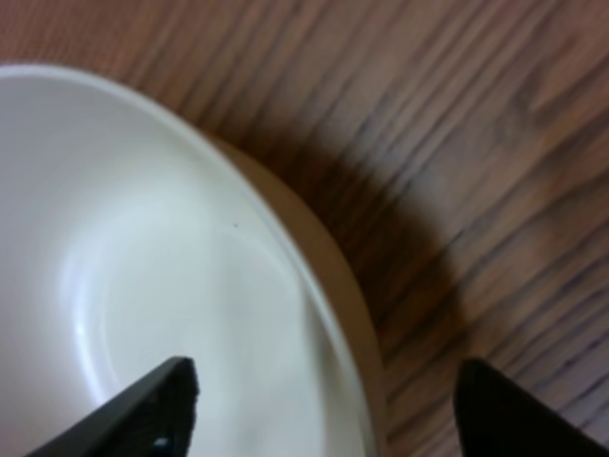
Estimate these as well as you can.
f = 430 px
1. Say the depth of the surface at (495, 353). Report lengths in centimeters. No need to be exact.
roughly 12 cm
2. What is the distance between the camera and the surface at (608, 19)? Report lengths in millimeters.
roughly 105 mm
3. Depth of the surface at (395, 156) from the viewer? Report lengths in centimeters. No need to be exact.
roughly 13 cm
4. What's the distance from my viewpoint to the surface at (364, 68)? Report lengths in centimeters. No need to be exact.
roughly 13 cm
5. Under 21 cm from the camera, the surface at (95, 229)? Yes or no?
yes
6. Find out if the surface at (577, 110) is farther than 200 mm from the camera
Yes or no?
no
